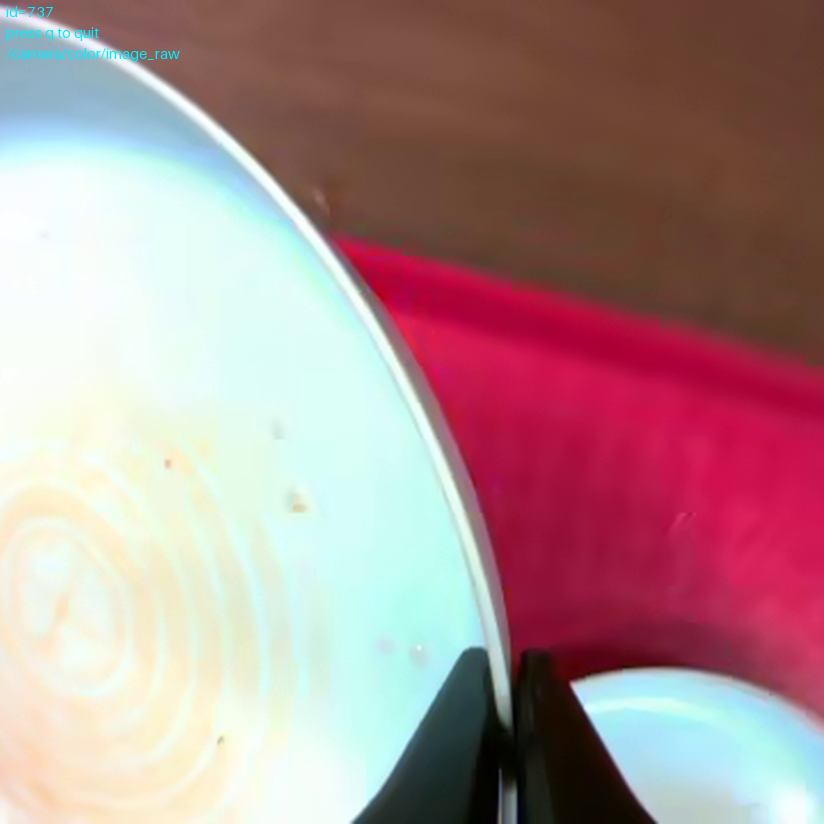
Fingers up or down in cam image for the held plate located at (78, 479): up
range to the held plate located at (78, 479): 4 inches
